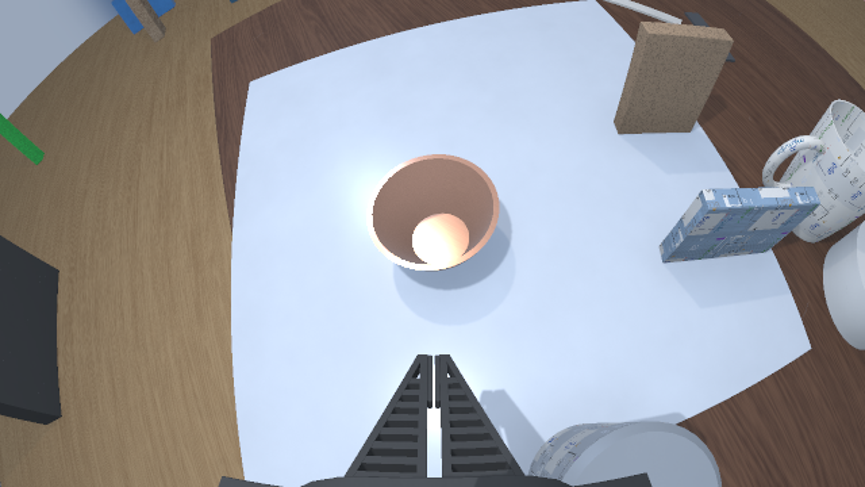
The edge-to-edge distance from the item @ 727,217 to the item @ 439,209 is 123 millimeters.
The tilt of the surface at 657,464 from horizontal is 0°.
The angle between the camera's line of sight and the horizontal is 63°.
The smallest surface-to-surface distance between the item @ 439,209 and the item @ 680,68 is 140 millimeters.
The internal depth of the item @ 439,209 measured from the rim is 45 millimeters.
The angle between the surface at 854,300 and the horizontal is 90°.
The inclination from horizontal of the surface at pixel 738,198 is 0°.
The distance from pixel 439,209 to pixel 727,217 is 203 millimeters.
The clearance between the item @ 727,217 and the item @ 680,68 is 109 millimeters.
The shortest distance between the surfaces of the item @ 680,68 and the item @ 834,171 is 74 millimeters.
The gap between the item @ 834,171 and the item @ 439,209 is 217 millimeters.
